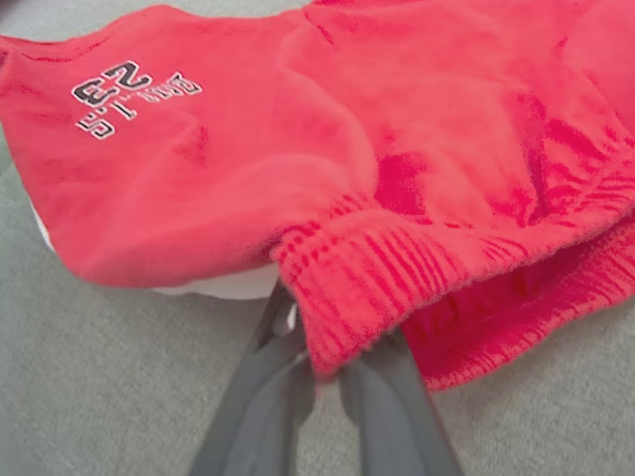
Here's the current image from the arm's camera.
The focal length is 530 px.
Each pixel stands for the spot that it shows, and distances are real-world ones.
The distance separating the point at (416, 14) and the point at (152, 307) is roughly 0.19 metres.
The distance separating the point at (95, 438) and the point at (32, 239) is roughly 0.11 metres.
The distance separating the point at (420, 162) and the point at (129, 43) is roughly 0.21 metres.
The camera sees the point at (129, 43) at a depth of 0.31 metres.
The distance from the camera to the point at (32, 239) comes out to 0.26 metres.
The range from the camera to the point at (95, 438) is 0.19 metres.
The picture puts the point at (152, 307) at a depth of 0.21 metres.
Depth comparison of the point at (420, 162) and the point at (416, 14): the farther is the point at (416, 14).
